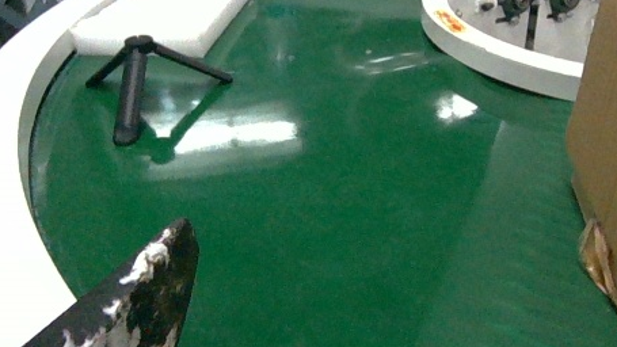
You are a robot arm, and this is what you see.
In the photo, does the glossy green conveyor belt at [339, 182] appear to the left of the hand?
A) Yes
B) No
A) Yes
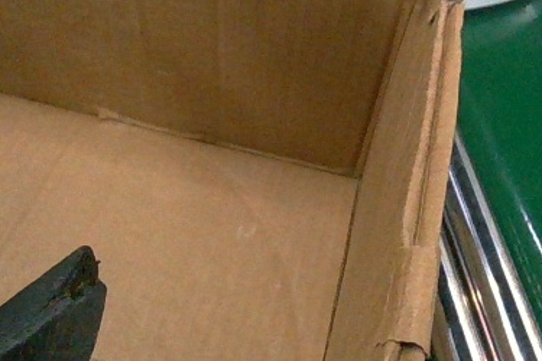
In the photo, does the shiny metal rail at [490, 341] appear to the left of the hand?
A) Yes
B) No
B) No
